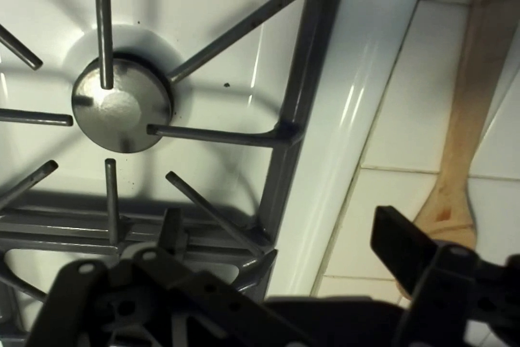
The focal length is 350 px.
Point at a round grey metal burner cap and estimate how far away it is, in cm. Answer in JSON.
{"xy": [125, 113], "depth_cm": 25.0}
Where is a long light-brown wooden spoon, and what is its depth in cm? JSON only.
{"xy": [462, 145], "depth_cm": 25.8}
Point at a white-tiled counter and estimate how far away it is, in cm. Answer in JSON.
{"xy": [409, 111], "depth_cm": 24.8}
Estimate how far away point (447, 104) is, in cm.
24.5
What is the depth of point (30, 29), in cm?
24.4
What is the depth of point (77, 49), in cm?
25.2
